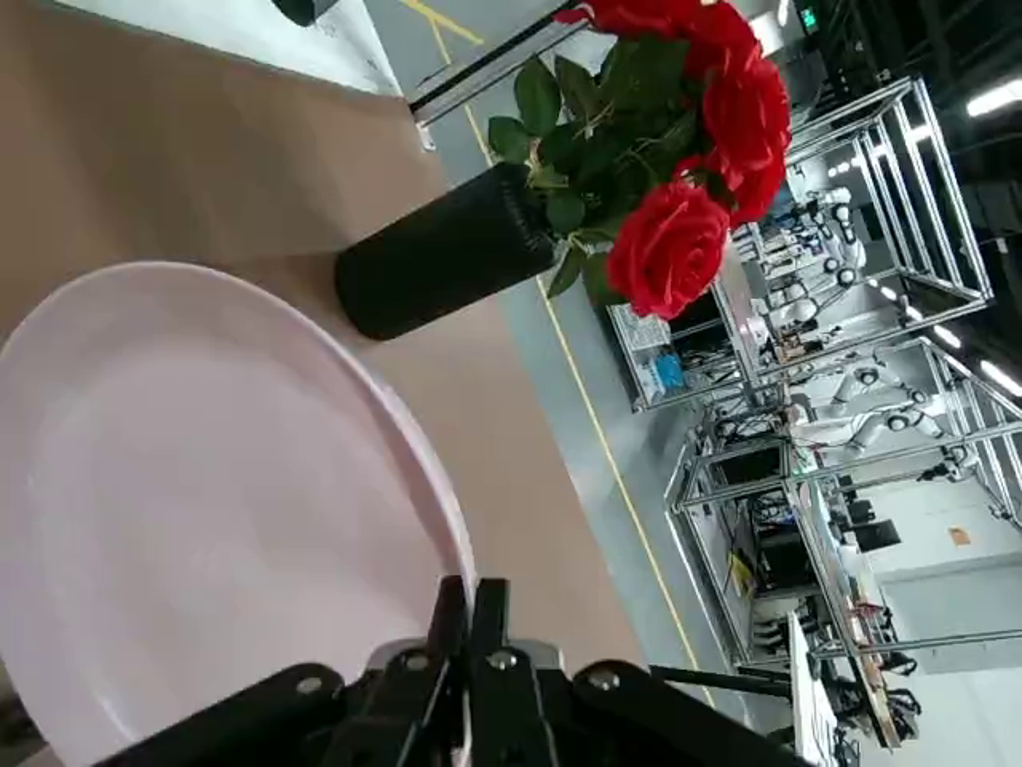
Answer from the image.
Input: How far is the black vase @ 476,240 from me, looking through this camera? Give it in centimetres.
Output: Approximately 49.9 cm.
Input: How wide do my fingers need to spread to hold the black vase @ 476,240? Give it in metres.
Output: That'd be about 0.091 m.
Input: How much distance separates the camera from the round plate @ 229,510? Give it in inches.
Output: 7.3 in from the camera.
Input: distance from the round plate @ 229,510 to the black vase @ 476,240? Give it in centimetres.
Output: approx 35.4 cm
